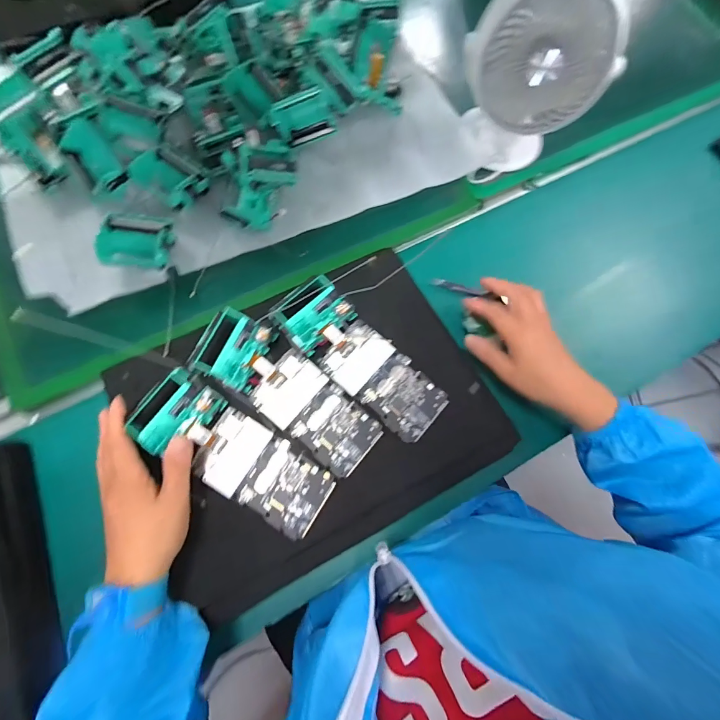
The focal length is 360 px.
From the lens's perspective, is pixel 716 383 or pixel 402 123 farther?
pixel 716 383

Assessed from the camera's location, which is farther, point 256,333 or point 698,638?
point 256,333

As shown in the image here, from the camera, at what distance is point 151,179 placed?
0.445 metres

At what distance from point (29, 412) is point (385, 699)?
0.445 metres

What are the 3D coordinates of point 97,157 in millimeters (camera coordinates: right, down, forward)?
(-310, -239, 424)

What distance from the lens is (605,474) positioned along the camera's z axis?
0.355m

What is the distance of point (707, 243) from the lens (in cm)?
63.4

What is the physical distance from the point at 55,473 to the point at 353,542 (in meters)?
0.323

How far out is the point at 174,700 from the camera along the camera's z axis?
256mm

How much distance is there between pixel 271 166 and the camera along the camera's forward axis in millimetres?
423

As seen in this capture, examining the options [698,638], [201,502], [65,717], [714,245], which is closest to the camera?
[698,638]

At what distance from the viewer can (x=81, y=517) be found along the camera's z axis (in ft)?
1.241

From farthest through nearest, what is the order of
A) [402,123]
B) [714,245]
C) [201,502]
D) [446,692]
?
[714,245] > [402,123] > [201,502] > [446,692]

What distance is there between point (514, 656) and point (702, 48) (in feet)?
3.311

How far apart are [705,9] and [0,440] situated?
1.258 meters

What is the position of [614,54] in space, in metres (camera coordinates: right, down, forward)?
(0.253, -0.304, 0.357)

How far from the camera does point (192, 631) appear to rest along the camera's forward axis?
0.948 ft

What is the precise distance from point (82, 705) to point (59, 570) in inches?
6.23

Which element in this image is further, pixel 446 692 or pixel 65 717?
pixel 65 717

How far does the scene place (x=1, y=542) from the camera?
315 mm

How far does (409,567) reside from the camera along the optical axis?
0.810 feet

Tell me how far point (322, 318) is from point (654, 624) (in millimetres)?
320

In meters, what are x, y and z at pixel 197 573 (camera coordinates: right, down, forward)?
(-0.144, 0.190, 0.319)
